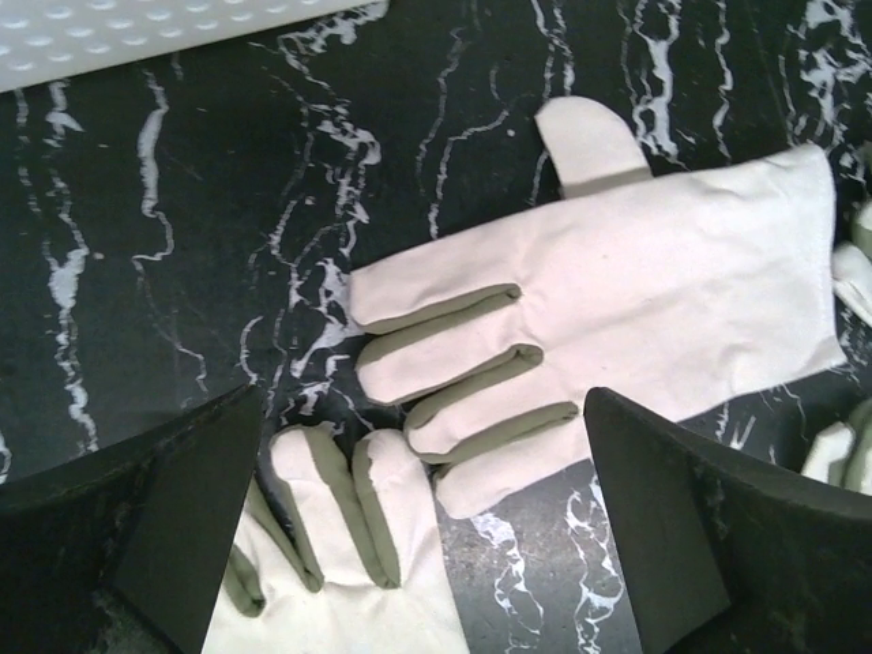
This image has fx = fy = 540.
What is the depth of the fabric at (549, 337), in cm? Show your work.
Physical span ~ 24.7 cm
Edge pixels: (389, 402), (833, 225)
Span in pixels = sqrt((833 - 389)**2 + (402 - 225)**2) = 478 px
Depth = focal length * physical span / span in pixels = 540 * 24.7 / 478 = 27.9 cm
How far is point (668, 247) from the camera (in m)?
0.268
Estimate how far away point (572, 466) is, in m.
0.287
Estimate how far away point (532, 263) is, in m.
0.258
